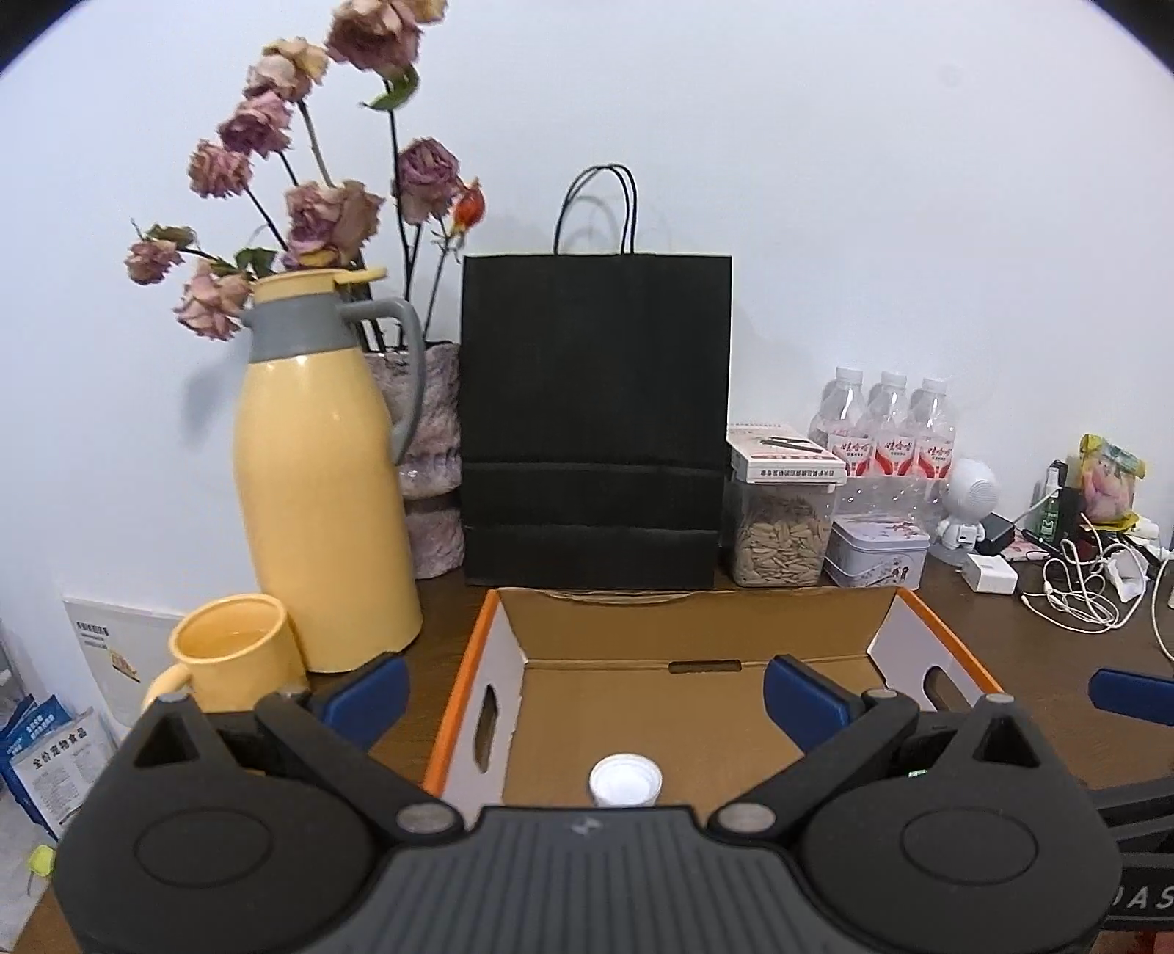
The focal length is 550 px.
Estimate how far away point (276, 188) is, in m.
0.49
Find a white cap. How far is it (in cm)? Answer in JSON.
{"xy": [626, 780], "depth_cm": 28.9}
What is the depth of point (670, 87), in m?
0.45
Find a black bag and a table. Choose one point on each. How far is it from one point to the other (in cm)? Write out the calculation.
Black bag: at (595, 419), depth: about 49.6 cm
Table: at (441, 610), depth: about 50.4 cm
Offset in the image plane: about 23.1 cm
Depth offset = 50.4 - 49.6 = 0.8 cm
Distance = sqrt(offset in the image plane^2 + depth offset^2) = sqrt(23.1^2 + 0.8^2) = 23.1 cm
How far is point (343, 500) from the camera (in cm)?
36.7
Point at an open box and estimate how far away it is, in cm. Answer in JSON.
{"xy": [698, 639], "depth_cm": 40.7}
